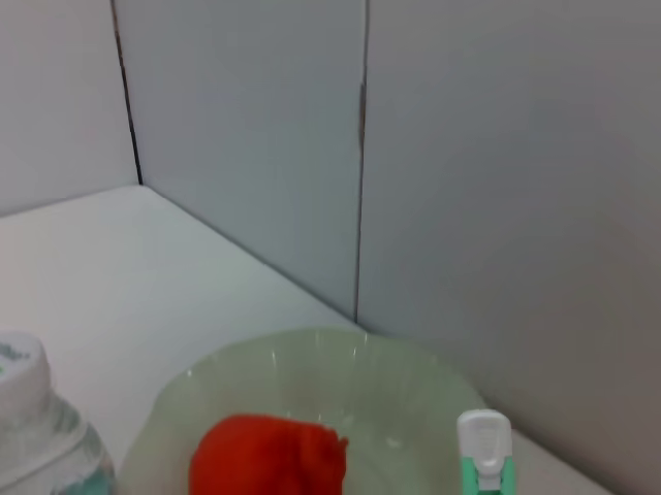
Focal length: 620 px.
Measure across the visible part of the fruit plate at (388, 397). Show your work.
Physical size ≈ 19.3 cm
Edge pixels: (152, 411), (462, 411)
Apparent size = 462 - 152 = 310 px
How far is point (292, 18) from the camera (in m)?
0.486
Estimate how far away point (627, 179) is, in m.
0.328
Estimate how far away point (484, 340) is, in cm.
44.4
